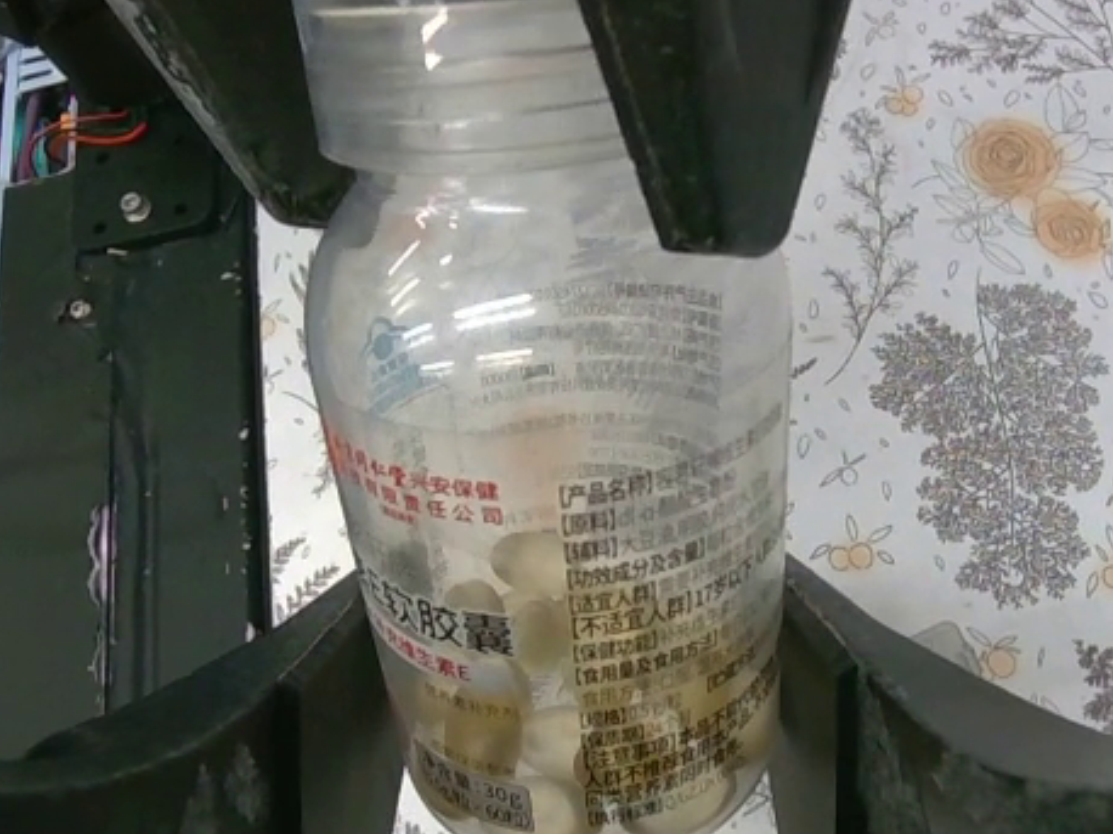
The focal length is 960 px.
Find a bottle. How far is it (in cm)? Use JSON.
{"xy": [550, 395], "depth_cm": 8.3}
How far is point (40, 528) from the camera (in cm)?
40.4
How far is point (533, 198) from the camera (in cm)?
7.7
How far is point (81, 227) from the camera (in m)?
0.448
